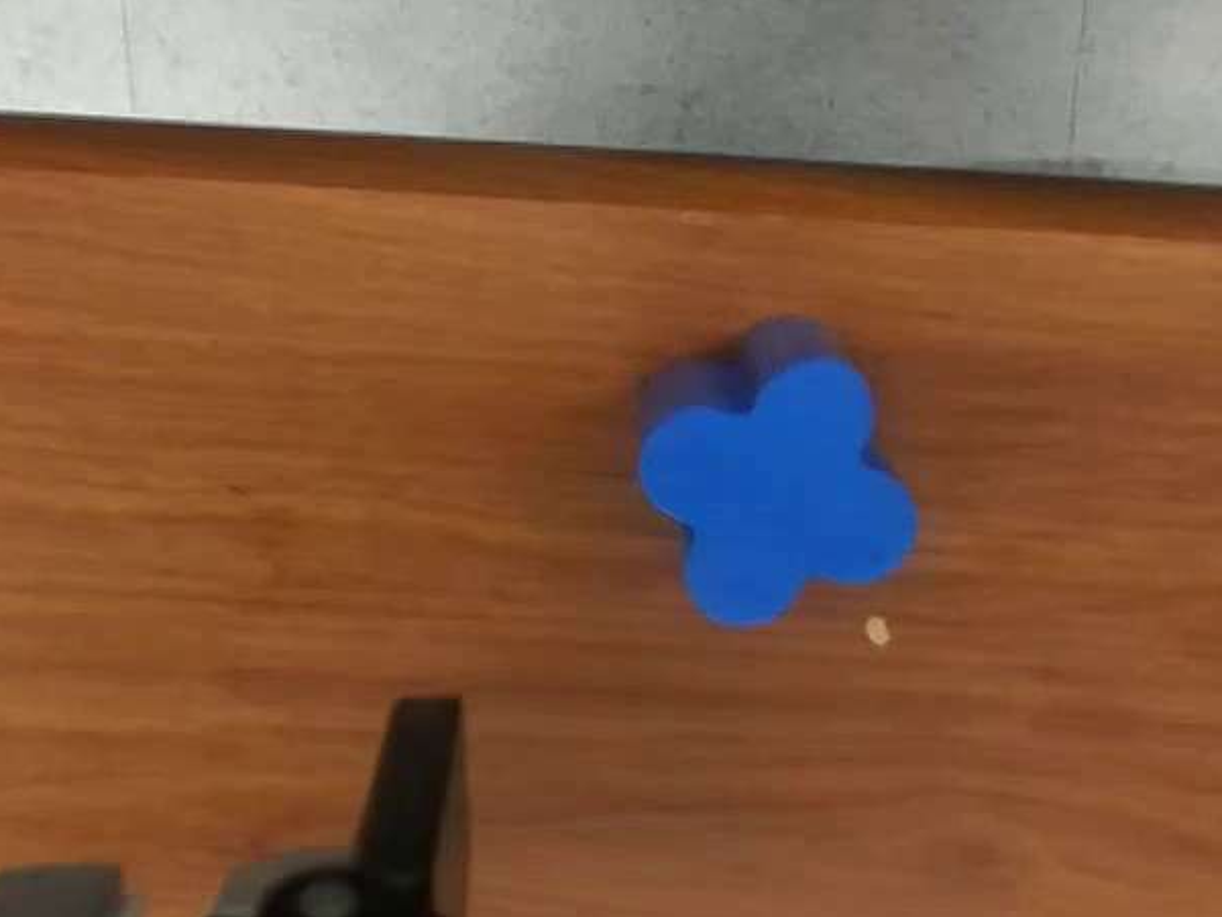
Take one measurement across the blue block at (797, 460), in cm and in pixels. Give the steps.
Physical size ≈ 3.4 cm
Edge pixels: (662, 513), (875, 430)
Size in pixels = √((875 − 662)² + (513 − 430)²) = 229 px
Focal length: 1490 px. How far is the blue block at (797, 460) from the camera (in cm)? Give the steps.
Depth = focal length × physical size ÷ size in pixels = 1490 × 3.4 ÷ 229 = 22.1 cm
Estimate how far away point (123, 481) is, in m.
0.270
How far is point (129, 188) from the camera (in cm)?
25.3
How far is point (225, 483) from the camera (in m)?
0.269
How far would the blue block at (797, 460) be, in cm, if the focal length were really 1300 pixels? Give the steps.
Depth = focal length × physical size ÷ size in pixels = 1300 × 3.4 ÷ 229 = 19.3 cm
